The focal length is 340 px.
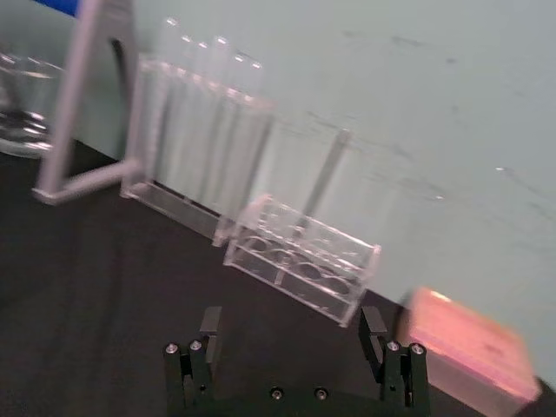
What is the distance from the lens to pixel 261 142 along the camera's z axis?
0.44 metres

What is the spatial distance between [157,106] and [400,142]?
0.29m

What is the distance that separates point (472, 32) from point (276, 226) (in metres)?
0.29

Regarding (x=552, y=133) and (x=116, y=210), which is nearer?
(x=552, y=133)

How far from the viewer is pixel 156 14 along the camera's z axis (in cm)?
44.1

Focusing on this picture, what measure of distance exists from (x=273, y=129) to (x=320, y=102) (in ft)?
0.23

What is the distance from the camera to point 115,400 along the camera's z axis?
9.38 inches

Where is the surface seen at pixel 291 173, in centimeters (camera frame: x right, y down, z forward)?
(2.0, -4.5, 44.0)

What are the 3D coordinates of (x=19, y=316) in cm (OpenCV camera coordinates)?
(-20.3, 8.6, 26.9)

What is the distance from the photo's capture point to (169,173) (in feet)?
1.69

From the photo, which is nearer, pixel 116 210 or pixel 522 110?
pixel 522 110

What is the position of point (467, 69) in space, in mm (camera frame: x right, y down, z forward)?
(187, -136, 331)

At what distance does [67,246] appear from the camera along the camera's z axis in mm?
350

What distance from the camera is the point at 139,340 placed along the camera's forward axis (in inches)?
11.15

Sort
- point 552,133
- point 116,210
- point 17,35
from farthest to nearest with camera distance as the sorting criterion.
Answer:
point 17,35, point 116,210, point 552,133

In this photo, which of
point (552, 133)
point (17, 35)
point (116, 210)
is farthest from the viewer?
point (17, 35)

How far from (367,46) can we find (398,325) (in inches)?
12.38

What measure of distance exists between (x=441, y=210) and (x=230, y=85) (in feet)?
0.92

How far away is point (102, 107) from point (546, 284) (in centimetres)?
63.2

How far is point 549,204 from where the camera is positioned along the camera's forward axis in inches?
13.44

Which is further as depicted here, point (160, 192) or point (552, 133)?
point (160, 192)

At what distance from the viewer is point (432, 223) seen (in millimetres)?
391

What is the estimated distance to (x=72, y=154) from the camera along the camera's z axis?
52.1cm
